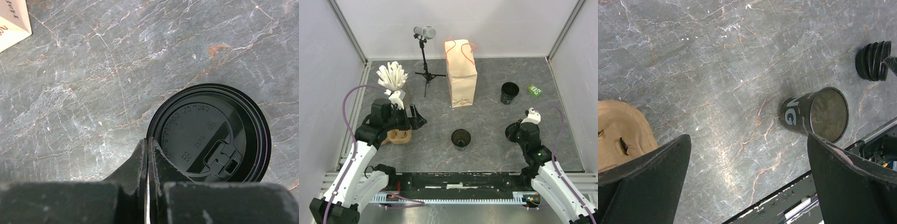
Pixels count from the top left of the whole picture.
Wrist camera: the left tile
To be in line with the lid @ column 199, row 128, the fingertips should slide 4.8 centimetres to the right.
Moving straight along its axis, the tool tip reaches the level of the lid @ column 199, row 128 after 3.9 centimetres.
